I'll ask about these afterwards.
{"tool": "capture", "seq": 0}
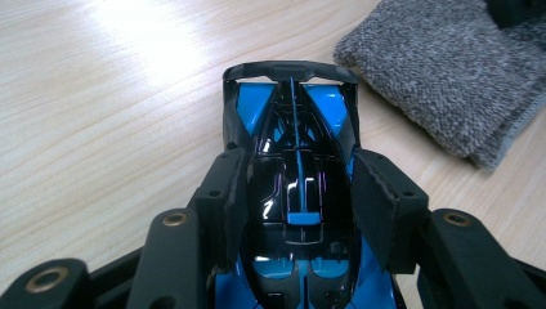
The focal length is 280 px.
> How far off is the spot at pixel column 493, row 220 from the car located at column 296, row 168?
Approx. 116 millimetres.
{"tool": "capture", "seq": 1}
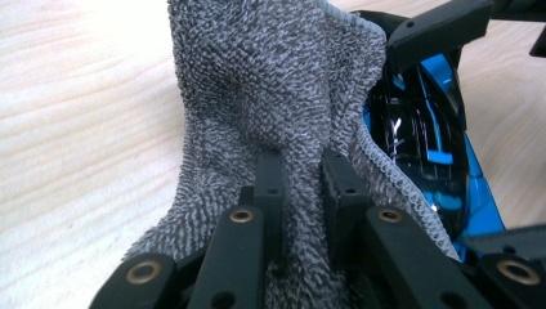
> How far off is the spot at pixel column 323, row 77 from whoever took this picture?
Approx. 92 millimetres.
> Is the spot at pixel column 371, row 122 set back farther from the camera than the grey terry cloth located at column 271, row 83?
Yes.
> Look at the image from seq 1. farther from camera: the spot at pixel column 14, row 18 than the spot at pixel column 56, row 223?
Yes.
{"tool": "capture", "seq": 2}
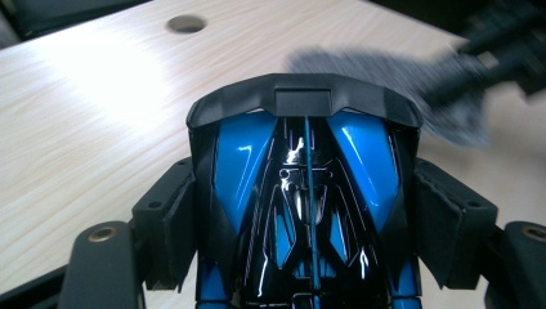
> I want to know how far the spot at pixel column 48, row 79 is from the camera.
Approx. 274 millimetres.
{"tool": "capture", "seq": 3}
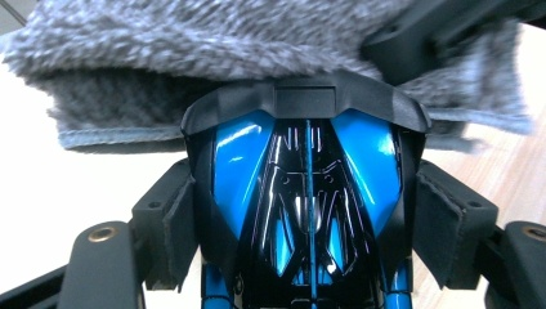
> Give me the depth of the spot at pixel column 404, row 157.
Approx. 78 millimetres.
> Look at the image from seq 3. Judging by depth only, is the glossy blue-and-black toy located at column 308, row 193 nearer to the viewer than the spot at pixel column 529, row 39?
Yes.
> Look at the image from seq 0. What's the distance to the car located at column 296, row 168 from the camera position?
Approx. 93 millimetres.
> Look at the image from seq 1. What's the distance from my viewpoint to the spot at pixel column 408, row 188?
Approx. 83 millimetres.
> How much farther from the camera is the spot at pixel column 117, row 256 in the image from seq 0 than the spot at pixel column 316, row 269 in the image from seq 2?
48 millimetres.
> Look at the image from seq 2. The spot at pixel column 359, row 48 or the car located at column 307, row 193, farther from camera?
The spot at pixel column 359, row 48.
